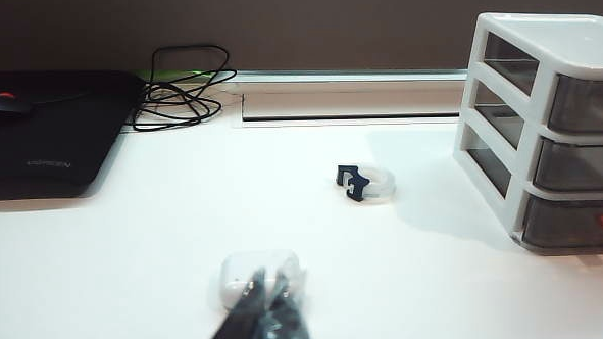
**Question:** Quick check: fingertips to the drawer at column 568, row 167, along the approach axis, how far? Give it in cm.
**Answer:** 22.5 centimetres

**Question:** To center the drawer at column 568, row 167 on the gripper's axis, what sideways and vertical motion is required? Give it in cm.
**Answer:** right 20.1 centimetres, down 13.7 centimetres

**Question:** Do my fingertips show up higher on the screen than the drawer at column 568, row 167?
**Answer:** no

